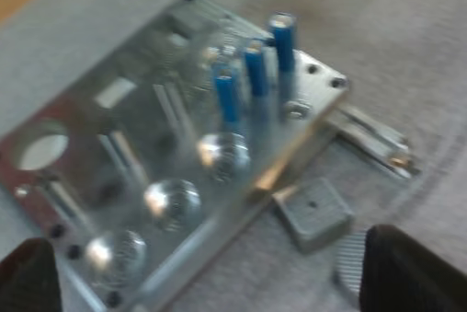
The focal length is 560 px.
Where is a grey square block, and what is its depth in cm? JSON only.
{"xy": [314, 213], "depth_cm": 39.4}
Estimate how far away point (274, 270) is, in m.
0.406
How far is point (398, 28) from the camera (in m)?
0.513
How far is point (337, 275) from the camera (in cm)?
39.3
